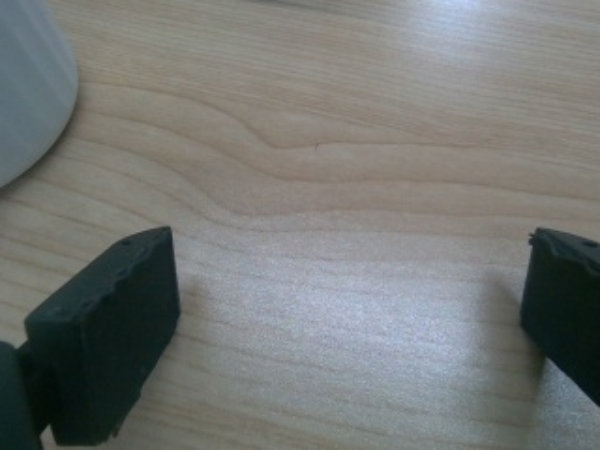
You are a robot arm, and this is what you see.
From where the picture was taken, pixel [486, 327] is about 10.0 centimetres away.
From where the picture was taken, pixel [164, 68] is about 14.4 centimetres away.
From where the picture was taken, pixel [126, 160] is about 12.6 centimetres away.
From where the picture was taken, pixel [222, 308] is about 10.5 centimetres away.
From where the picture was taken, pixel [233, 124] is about 13.1 centimetres away.
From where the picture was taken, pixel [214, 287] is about 10.7 centimetres away.
